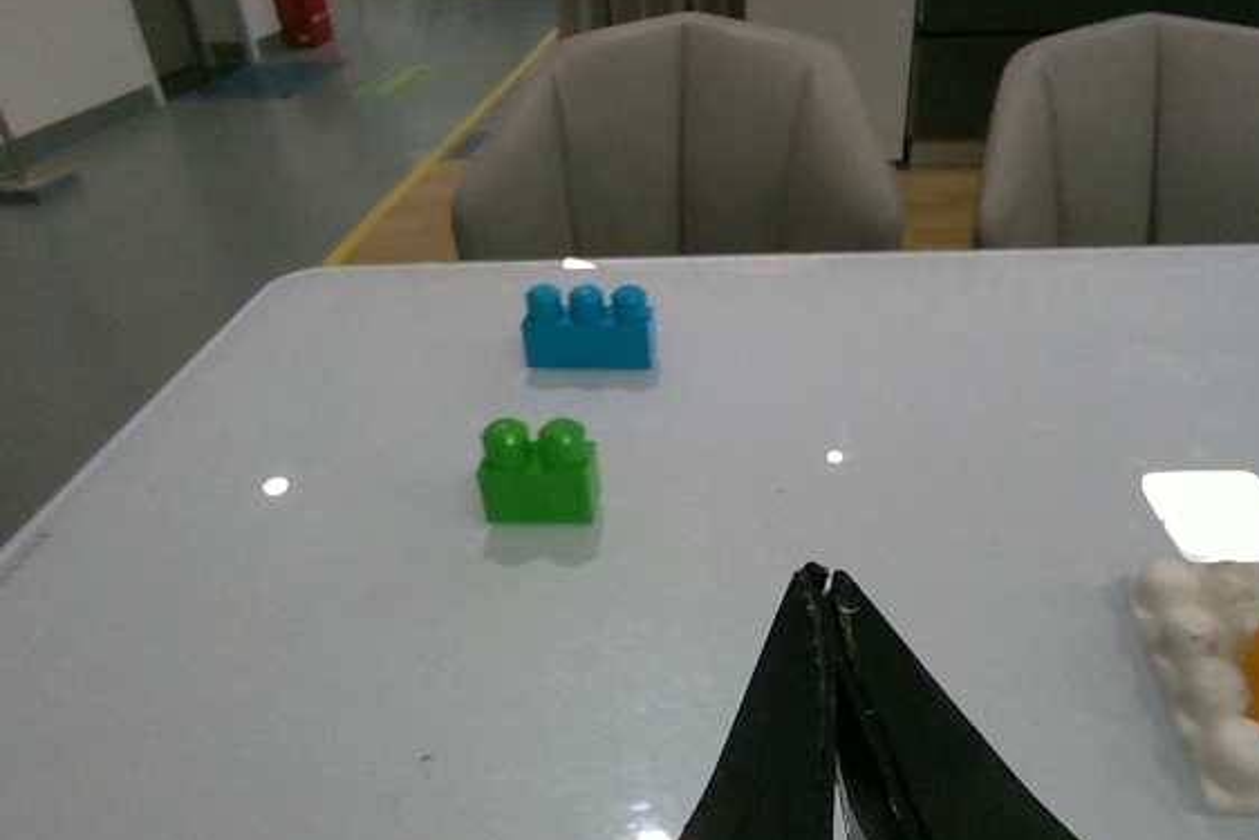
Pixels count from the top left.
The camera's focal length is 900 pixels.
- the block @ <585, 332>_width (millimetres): 62
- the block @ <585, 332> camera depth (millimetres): 655
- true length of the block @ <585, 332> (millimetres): 96
